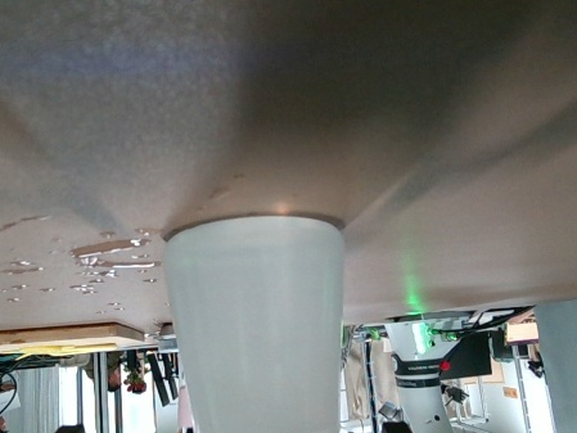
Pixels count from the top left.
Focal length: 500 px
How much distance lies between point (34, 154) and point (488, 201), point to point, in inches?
5.7
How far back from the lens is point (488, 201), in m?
0.177
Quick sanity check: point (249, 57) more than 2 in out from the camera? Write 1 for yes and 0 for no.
1
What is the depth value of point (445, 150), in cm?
12.6
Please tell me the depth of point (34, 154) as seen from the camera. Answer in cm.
10.4
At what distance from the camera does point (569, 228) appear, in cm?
24.3
